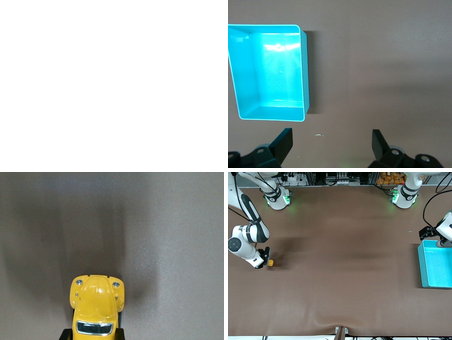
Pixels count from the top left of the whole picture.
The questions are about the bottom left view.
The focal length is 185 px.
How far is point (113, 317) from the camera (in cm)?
13.7
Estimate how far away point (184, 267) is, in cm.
16.4
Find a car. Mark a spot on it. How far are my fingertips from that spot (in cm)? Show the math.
Where the fingertips would meet: pixel (93, 337), depth ≈ 16.4 cm
Car: pixel (93, 333), depth ≈ 13.3 cm
Forward = object depth - fingertip depth = 13.3 - 16.4 = -3.1 cm
Right of the fingertips ≈ 0.2 cm
Down from the fingertips ≈ -1.4 cm
Total distance = √(forward² + right² + down²) = √((-3.1)² + 0.2² + (-1.4)²) = 3.4 cm
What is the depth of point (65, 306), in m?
0.180
